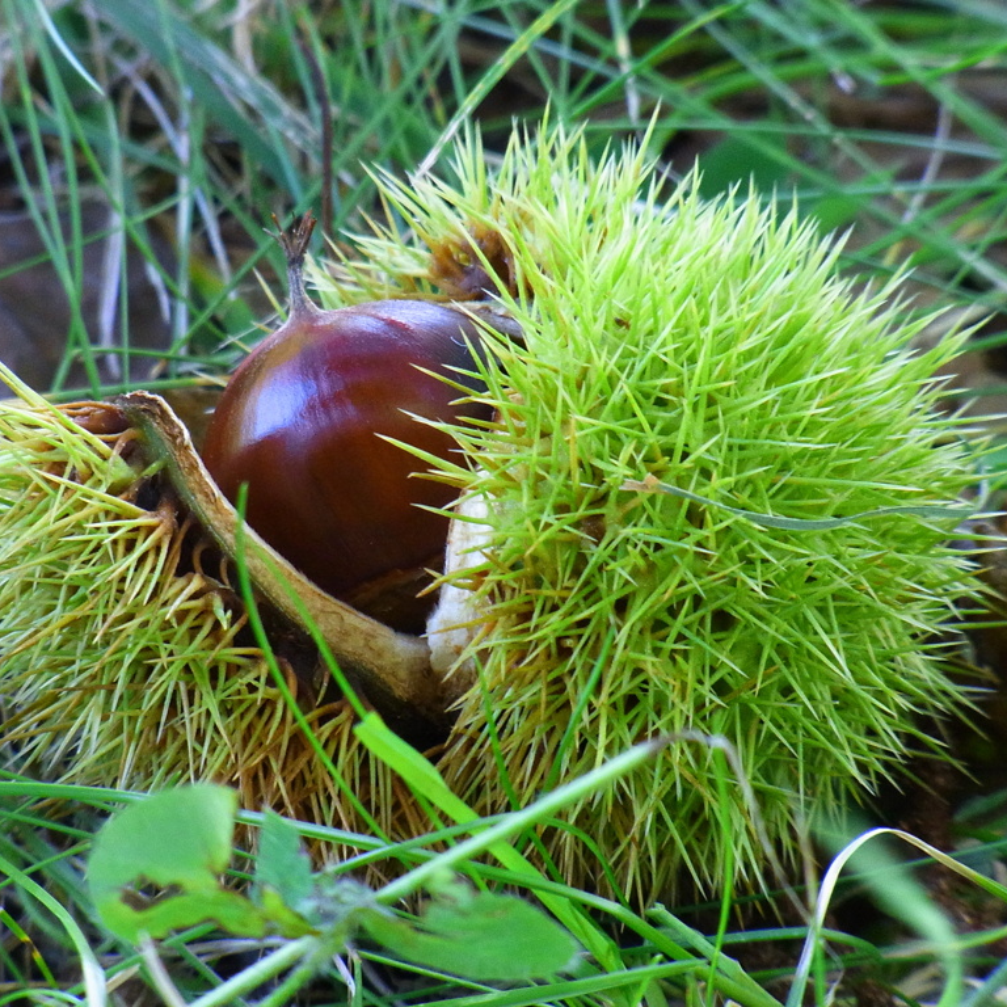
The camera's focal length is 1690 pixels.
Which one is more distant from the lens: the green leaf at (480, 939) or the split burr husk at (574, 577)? the split burr husk
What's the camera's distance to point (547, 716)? about 14.7 cm
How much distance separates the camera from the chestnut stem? about 16.3 cm
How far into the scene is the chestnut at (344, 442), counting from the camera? about 15.3 cm
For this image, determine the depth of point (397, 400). about 15.5 cm
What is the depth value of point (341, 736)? about 15.4 cm
